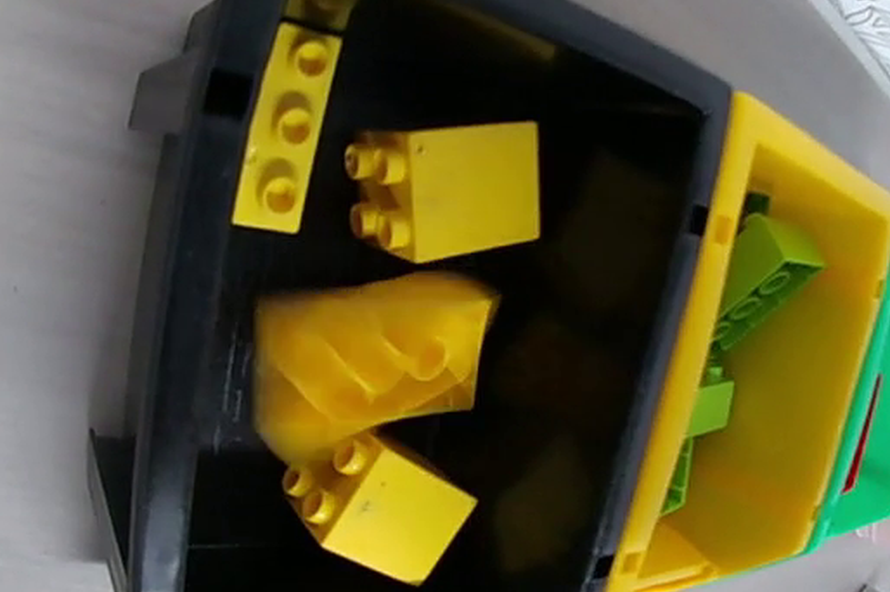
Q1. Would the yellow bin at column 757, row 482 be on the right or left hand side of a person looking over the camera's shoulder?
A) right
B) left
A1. A

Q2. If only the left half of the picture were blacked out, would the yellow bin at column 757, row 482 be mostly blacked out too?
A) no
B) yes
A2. A

